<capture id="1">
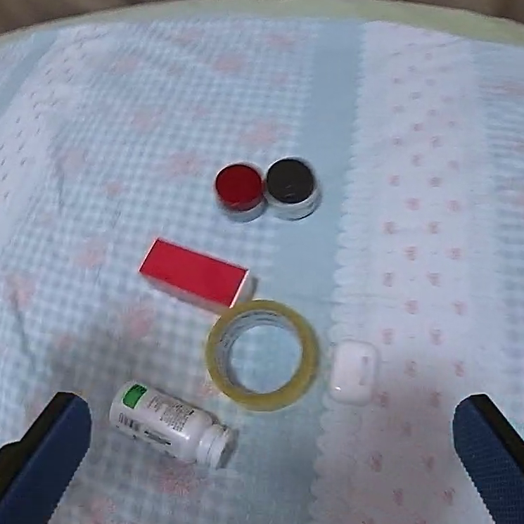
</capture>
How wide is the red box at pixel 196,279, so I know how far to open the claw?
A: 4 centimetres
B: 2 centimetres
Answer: A
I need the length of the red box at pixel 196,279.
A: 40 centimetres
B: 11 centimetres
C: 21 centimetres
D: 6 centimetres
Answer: B
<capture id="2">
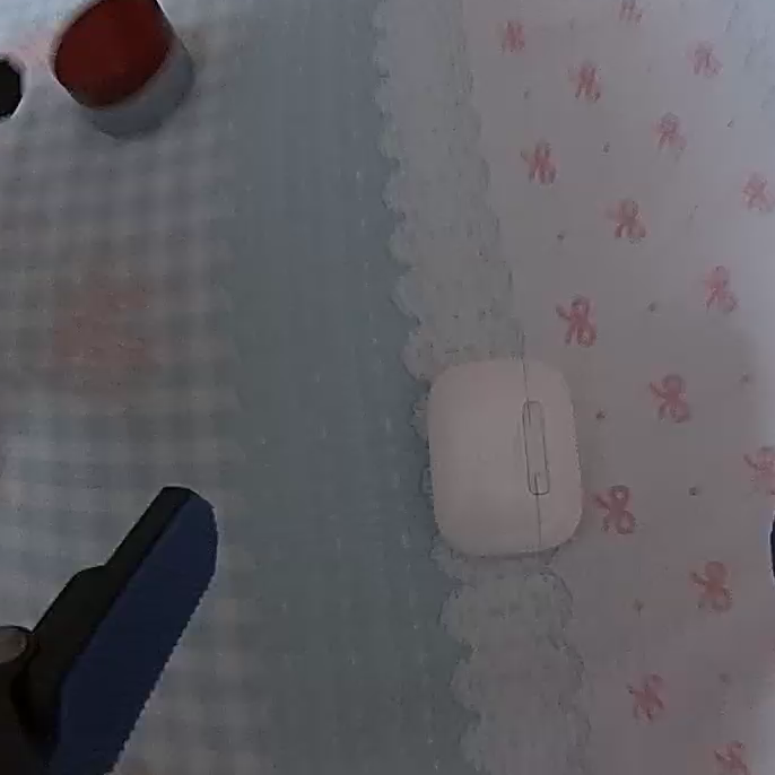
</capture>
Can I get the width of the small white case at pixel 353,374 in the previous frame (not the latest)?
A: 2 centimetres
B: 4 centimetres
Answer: B
